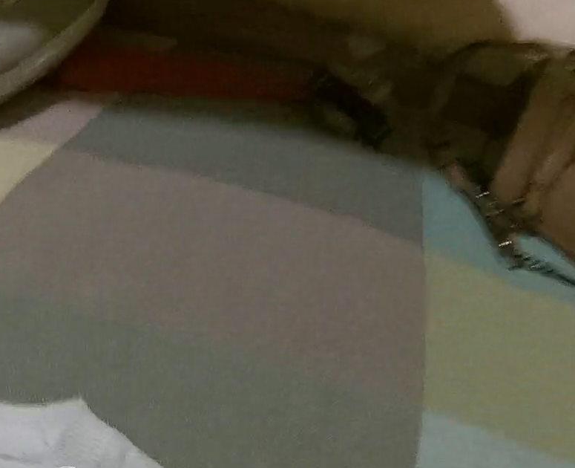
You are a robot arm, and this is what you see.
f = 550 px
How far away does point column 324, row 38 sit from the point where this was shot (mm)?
around 494 millimetres

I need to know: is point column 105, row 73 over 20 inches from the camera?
no

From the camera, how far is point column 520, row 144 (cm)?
around 39.7 centimetres

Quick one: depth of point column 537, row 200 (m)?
around 0.394 metres

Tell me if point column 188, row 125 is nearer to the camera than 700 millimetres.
yes

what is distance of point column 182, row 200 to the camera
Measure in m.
around 0.318 metres

